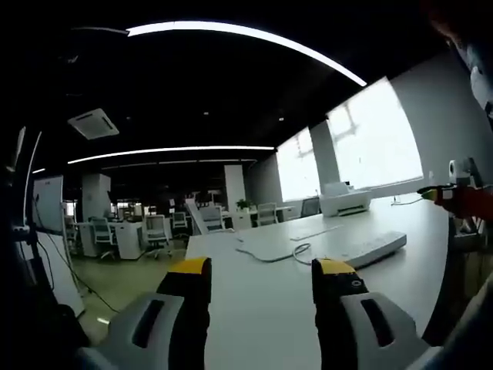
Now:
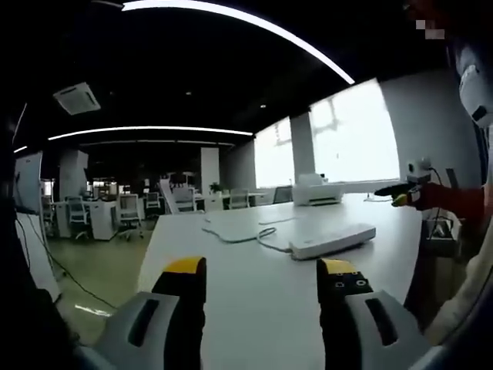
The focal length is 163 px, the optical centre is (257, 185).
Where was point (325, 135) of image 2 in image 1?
[345, 141]
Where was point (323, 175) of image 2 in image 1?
[348, 182]
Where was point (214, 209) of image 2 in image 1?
[243, 226]
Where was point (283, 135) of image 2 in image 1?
[305, 146]
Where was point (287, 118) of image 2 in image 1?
[306, 128]
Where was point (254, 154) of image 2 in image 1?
[278, 168]
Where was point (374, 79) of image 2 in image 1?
[385, 78]
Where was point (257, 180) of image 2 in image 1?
[283, 194]
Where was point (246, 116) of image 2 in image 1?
[265, 131]
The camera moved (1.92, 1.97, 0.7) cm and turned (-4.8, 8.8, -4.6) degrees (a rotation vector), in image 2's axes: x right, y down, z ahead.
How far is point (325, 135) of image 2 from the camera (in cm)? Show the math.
Match in image 1: (345, 141)
Lens distortion: too large to triangulate
Depth by eye ≈ 291.3 cm
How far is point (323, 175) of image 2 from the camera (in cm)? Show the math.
Match in image 1: (348, 182)
Lens distortion: too large to triangulate
Depth by eye ≈ 276.2 cm
